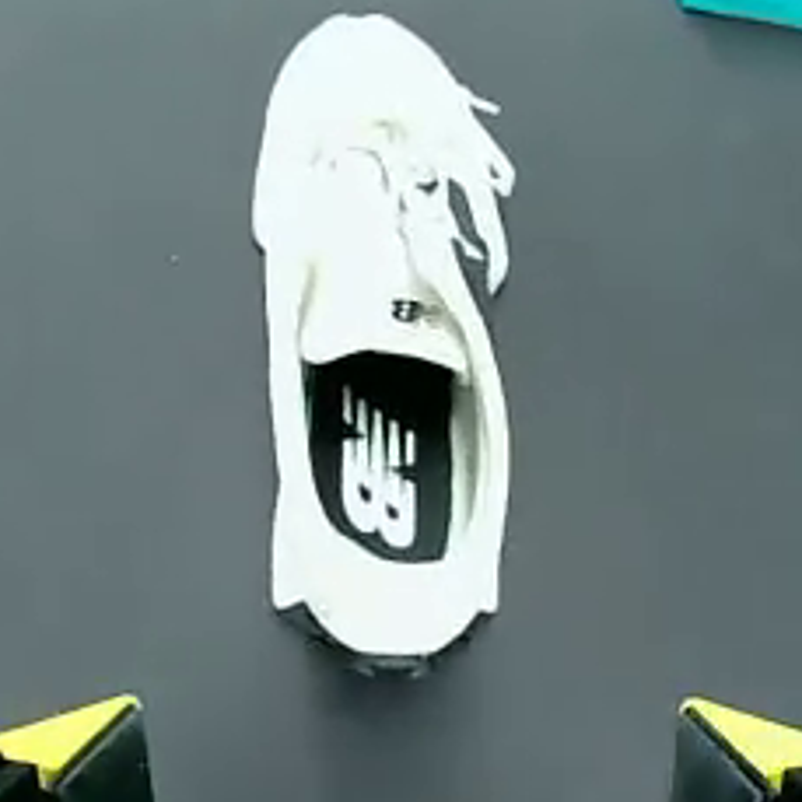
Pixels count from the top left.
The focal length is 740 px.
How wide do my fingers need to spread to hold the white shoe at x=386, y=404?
around 7.3cm
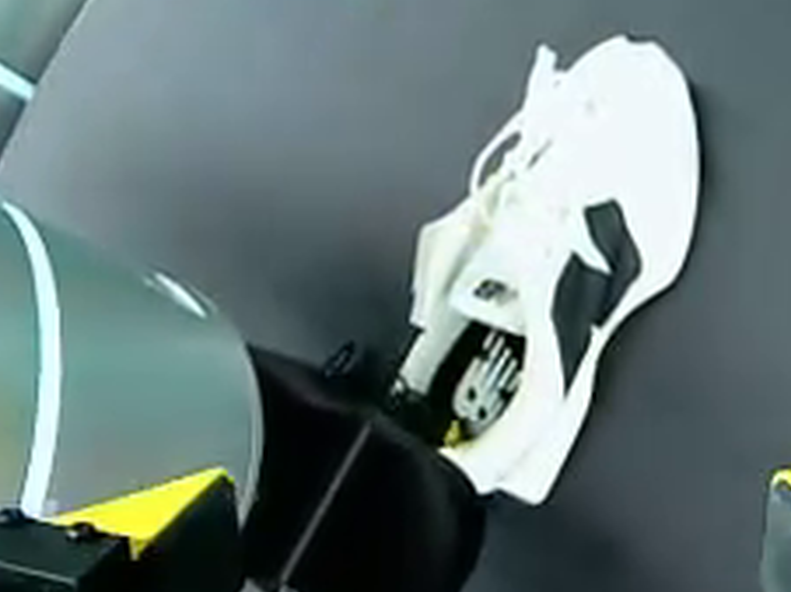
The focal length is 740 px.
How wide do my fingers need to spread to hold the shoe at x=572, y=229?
around 11.7cm
